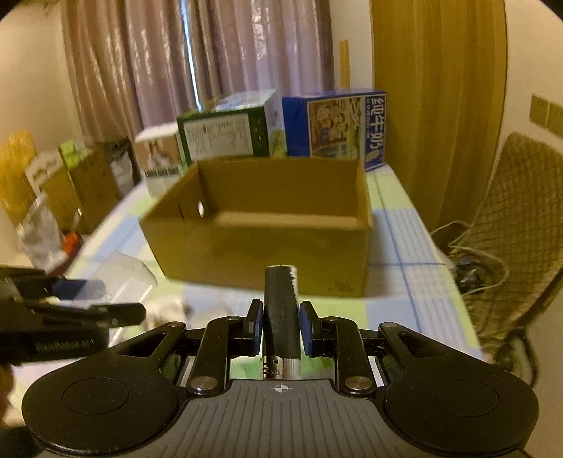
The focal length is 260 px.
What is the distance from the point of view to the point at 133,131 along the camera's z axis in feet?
4.562

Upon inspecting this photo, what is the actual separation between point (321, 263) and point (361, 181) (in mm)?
166

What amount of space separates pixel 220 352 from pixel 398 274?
39.1cm

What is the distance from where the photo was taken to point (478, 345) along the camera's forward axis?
27.1 centimetres

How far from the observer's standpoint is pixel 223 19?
104.2 cm

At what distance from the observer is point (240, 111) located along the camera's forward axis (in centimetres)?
48.8

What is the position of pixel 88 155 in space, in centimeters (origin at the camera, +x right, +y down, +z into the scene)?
(-99.7, -45.3, 104.6)

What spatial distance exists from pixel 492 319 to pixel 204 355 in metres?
0.892

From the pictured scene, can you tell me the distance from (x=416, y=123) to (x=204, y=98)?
46.30 inches

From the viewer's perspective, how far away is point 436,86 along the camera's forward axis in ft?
1.898

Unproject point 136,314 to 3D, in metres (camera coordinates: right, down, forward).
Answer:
(-0.106, 0.052, 0.169)

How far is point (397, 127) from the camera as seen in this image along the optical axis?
680mm

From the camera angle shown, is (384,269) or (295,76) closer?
(384,269)

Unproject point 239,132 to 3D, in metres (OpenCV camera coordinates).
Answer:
(-0.087, -0.233, 0.517)

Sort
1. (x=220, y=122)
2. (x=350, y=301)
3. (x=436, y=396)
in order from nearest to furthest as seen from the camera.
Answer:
(x=436, y=396) < (x=350, y=301) < (x=220, y=122)

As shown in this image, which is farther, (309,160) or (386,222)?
(386,222)

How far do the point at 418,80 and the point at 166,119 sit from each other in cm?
144.9

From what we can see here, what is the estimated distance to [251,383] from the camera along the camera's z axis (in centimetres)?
5.7

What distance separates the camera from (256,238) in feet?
1.073

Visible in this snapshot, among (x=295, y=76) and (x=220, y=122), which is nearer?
(x=220, y=122)

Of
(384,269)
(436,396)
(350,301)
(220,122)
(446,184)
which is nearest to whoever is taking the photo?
(436,396)

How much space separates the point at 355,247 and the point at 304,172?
224mm

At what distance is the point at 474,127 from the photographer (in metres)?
0.641
